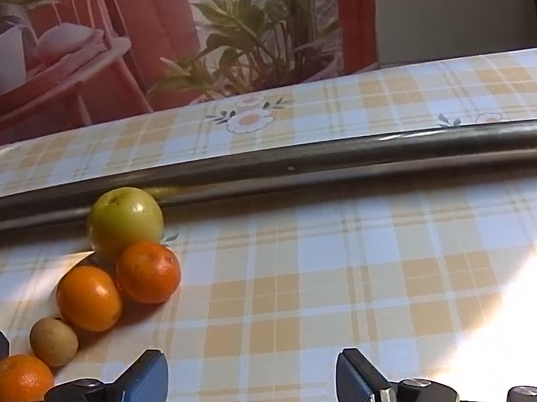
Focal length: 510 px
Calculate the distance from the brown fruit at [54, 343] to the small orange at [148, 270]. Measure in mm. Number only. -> 65
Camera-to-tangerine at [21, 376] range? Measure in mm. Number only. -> 232
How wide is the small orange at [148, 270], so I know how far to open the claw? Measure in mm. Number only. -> 35
